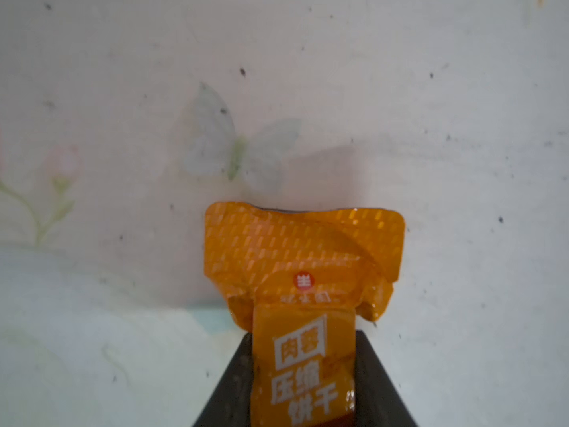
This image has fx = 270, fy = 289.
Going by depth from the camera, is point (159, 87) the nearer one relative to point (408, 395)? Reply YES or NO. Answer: YES
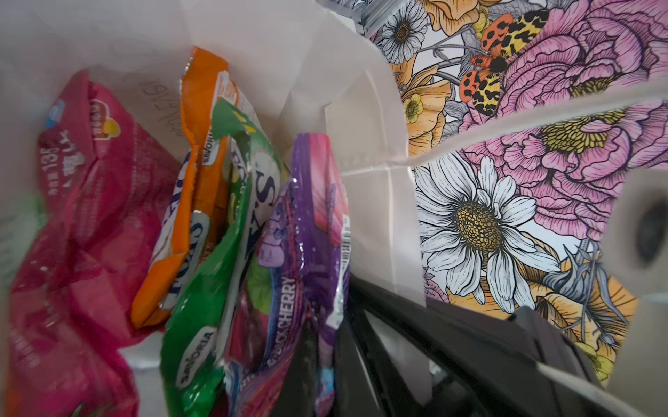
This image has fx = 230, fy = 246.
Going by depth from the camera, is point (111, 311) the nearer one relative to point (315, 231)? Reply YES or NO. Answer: NO
